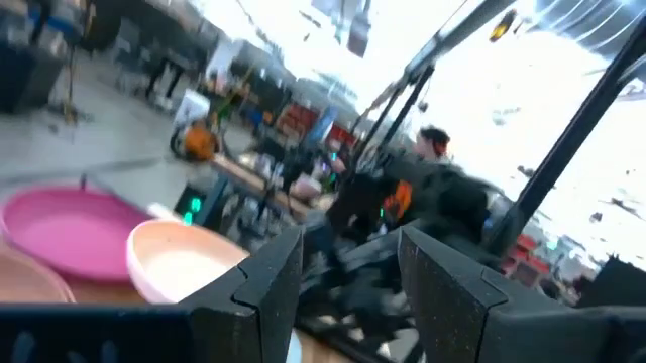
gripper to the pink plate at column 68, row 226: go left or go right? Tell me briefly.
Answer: Left, that's it.
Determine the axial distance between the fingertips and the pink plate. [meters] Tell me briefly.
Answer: Estimated 0.268 m.
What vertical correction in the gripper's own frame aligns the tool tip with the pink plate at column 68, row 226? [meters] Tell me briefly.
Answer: Move 0.134 m down.
